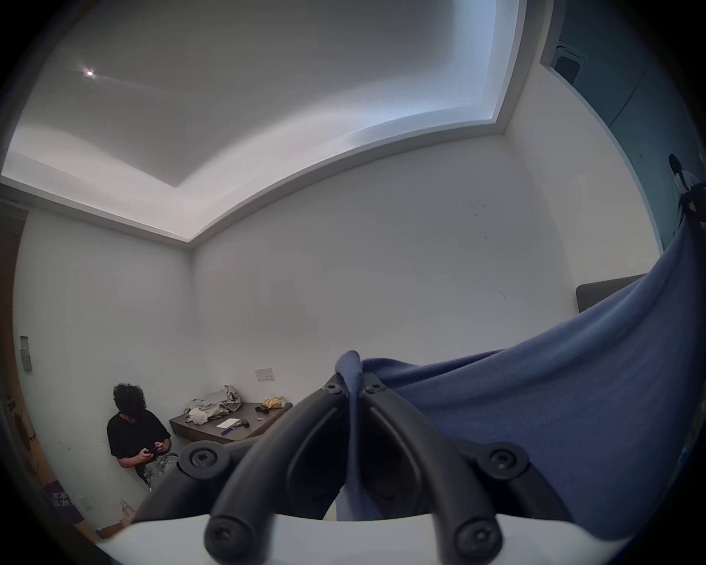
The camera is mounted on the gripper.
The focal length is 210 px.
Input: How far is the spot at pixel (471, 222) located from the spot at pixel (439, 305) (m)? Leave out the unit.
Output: 0.60
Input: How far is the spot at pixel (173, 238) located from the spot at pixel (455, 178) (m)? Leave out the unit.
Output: 2.56
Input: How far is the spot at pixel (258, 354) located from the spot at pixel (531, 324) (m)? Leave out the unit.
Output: 2.02
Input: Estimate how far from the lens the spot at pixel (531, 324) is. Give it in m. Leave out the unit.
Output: 1.04
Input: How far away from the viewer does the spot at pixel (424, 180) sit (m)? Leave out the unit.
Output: 1.32
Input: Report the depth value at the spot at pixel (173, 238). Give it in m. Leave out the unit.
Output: 1.55
